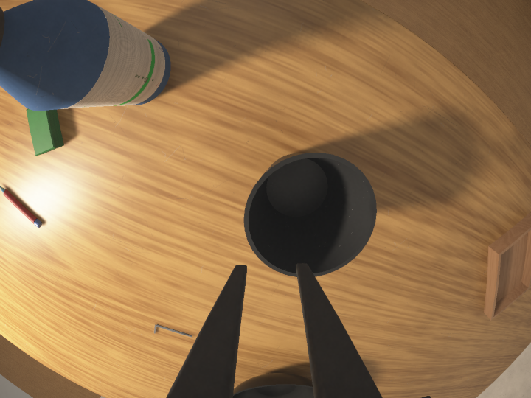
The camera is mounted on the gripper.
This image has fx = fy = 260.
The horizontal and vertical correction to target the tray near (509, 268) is 39.0 cm to the right and 12.3 cm down.
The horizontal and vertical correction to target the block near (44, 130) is 22.4 cm to the left and 7.8 cm up.
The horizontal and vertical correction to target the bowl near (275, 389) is 1.1 cm to the right and 31.8 cm down.
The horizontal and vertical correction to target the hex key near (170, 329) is 12.5 cm to the left and 17.6 cm down.
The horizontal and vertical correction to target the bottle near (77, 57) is 8.6 cm to the left and 10.8 cm up.
